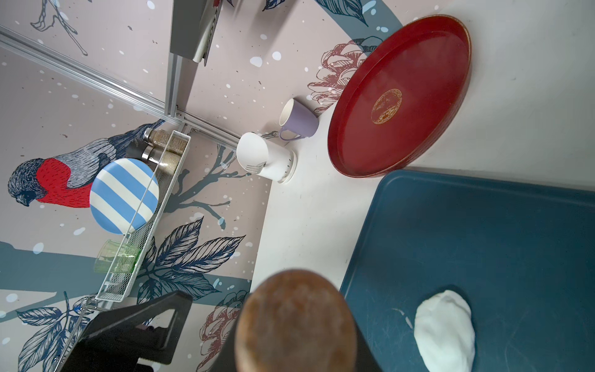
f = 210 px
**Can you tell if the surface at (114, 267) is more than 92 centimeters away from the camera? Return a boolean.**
False

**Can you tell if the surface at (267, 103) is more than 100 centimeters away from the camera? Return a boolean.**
False

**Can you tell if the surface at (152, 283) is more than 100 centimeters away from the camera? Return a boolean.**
False

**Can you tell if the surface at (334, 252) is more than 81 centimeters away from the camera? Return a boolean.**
False

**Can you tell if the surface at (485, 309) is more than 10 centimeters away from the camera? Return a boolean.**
True

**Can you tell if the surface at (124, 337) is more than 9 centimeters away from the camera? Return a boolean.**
True

